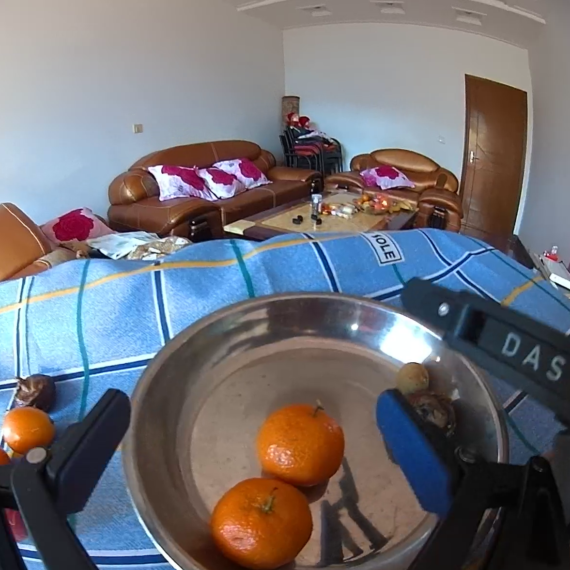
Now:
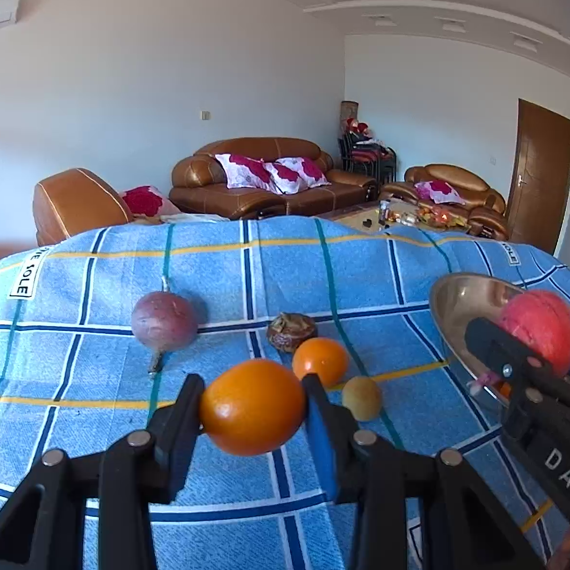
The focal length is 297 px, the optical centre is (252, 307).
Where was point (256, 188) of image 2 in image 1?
[189, 196]
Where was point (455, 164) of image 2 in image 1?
[402, 148]
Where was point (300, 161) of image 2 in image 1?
[237, 163]
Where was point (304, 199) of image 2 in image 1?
[240, 202]
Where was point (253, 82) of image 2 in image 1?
[185, 88]
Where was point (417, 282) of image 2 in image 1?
[192, 319]
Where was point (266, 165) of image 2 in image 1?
[200, 172]
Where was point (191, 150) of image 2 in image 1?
[127, 166]
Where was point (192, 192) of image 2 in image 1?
[127, 209]
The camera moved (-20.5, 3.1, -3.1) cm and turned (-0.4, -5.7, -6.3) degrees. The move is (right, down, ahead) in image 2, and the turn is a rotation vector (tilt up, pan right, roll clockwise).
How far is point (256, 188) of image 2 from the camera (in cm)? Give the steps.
Same point in image 1: (189, 196)
Lens distortion: too large to triangulate
Depth by eye: about 217.0 cm
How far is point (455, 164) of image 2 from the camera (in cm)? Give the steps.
Same point in image 1: (402, 148)
Lens distortion: too large to triangulate
Depth by eye: about 287.1 cm
